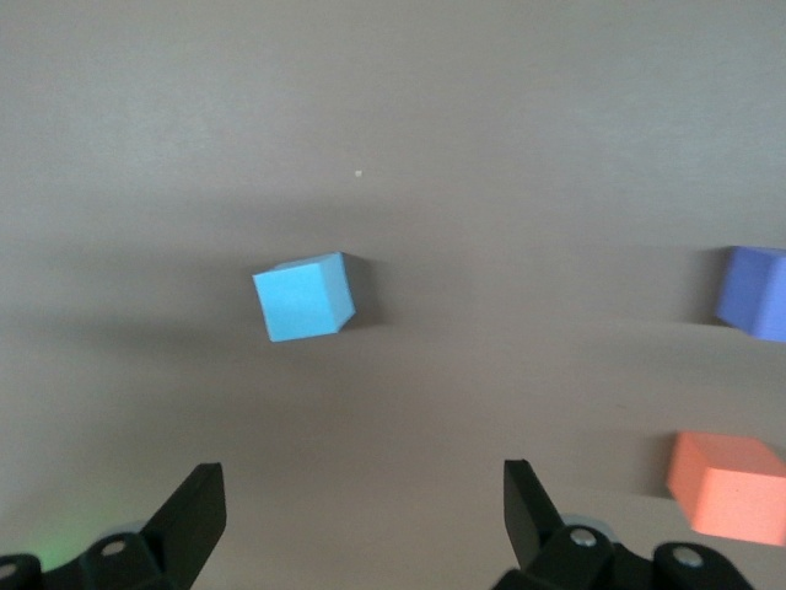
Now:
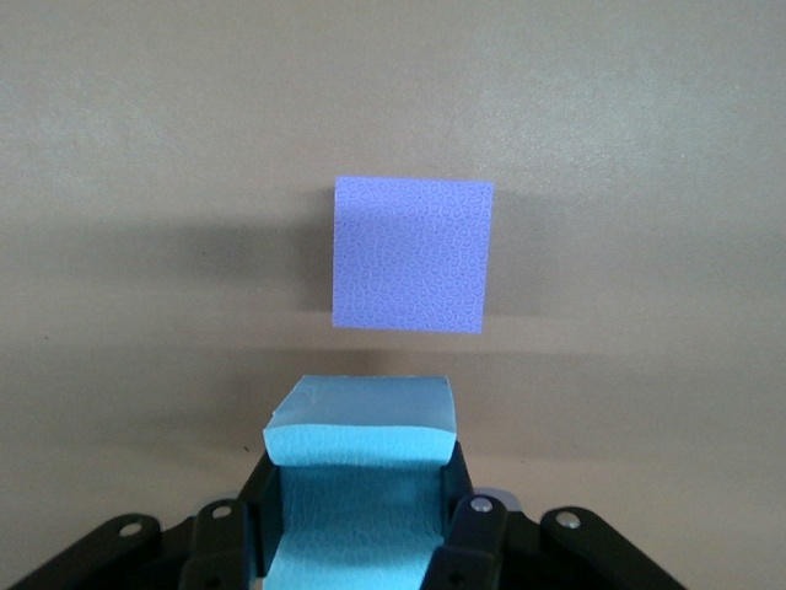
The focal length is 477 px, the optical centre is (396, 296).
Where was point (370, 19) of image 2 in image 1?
[768, 149]
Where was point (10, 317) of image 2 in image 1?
[494, 311]
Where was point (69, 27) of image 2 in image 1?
[574, 149]
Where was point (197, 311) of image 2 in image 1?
[614, 314]
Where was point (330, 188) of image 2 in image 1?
[719, 247]
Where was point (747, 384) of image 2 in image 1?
out of view
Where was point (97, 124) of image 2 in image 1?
[578, 203]
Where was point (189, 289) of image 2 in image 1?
[613, 301]
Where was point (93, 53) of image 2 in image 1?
[586, 163]
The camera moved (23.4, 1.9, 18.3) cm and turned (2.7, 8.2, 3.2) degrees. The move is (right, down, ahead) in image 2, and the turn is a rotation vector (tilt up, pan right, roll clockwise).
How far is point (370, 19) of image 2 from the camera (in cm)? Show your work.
Same point in image 1: (768, 149)
Lens distortion: small
With the camera's turn undone = (768, 149) rotated by (-2.7, -8.2, -3.2) degrees = (658, 169)
Shift in x = 658 − 370 = 288 px
Pixels from centre = 658 − 396 = 262 px
Depth = (focal length × move right − pixels from centre × move ahead) / shift = (477 × 23.4 − 262 × 18.3) / 288 = (11161.8 − 4794.6) / 288 = 6367.2 / 288 = 22.1 cm
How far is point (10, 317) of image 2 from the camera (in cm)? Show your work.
Same point in image 1: (494, 311)
Lens distortion: small
With the camera's turn undone = (494, 311) rotated by (-2.7, -8.2, -3.2) degrees = (426, 330)
Shift in x = 426 − 10 = 416 px
Pixels from centre = 426 − 396 = 30 px
Depth = (focal length × move right − pixels from centre × move ahead) / shift = (477 × 23.4 − 30 × 18.3) / 416 = (11161.8 − 549) / 416 = 10612.8 / 416 = 25.5 cm
